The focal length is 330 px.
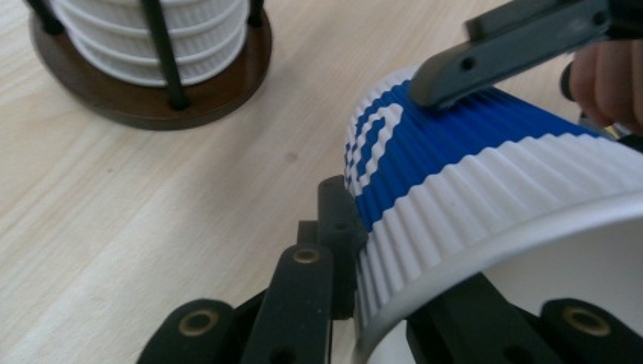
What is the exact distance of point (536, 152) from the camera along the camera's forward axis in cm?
6.5

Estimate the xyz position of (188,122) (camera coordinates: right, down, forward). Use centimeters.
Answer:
(-6.2, -2.8, 15.3)

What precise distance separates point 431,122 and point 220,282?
10.7 centimetres

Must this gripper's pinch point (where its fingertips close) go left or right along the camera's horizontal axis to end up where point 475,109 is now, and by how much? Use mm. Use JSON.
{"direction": "right", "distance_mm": 29}

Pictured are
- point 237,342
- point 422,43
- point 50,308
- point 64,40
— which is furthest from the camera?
point 422,43

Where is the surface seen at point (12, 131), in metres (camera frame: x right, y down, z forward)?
(-0.131, -0.022, 0.138)

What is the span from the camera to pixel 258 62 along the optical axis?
16.8 cm

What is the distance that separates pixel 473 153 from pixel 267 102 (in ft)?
0.413

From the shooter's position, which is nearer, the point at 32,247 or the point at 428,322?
the point at 428,322

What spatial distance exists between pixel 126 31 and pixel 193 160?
58 millimetres

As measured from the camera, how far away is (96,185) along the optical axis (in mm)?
139

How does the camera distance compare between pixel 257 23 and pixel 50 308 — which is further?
pixel 257 23

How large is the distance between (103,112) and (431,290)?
0.501 feet

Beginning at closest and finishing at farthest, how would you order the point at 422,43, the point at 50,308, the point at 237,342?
the point at 237,342, the point at 50,308, the point at 422,43

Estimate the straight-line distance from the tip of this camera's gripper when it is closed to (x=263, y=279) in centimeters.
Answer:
5.8

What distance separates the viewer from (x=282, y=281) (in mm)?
64

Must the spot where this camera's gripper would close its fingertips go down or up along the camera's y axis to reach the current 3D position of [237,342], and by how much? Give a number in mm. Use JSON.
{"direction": "down", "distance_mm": 23}

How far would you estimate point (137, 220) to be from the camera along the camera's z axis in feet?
0.456

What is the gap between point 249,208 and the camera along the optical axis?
0.153 m

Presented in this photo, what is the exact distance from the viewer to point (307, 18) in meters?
0.202

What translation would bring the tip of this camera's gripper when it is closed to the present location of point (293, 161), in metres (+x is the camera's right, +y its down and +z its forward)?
(-0.024, -0.018, 0.053)

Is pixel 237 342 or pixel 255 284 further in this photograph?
pixel 255 284

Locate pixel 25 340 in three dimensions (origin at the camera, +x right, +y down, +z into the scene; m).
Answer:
(-0.106, 0.056, 0.117)

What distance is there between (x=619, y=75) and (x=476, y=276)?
4.46 inches

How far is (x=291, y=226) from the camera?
0.155 meters

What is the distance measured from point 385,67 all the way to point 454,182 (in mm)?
154

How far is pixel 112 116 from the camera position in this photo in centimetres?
14.5
